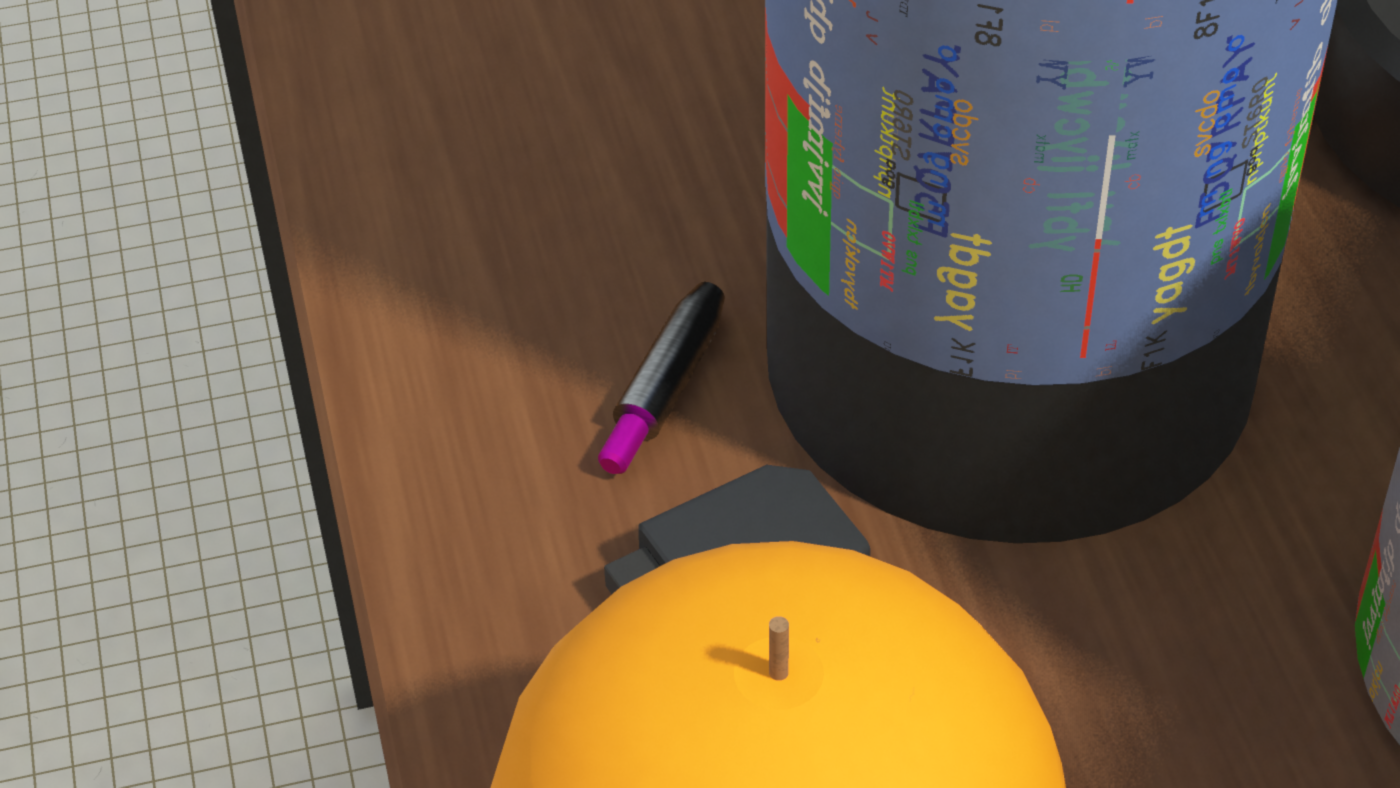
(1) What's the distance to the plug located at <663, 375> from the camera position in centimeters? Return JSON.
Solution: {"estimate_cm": 44.8}
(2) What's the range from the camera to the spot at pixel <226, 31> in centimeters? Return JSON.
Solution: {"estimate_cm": 110.5}
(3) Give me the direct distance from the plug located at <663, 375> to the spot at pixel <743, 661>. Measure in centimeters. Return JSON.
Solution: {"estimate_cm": 12.8}
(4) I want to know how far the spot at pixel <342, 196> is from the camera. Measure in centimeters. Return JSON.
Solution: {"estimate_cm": 49.3}
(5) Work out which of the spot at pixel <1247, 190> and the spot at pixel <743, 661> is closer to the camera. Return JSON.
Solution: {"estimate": "spot at pixel <743, 661>"}
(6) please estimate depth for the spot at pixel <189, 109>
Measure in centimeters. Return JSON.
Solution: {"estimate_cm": 183.7}
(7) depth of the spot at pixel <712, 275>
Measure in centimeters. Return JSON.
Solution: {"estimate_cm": 47.6}
